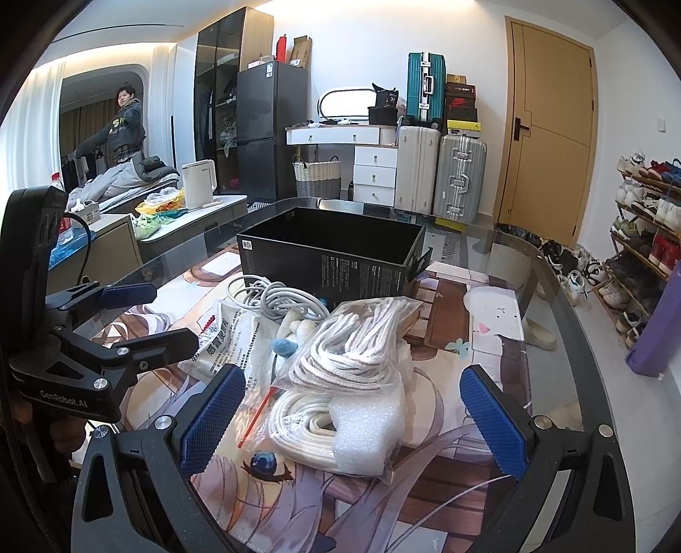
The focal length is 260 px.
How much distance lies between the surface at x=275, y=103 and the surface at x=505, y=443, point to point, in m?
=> Roughly 2.51 metres.
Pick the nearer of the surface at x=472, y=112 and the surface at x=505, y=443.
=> The nearer one is the surface at x=505, y=443.
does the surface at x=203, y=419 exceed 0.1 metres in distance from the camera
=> no
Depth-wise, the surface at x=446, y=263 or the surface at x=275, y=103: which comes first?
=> The surface at x=446, y=263 is in front.
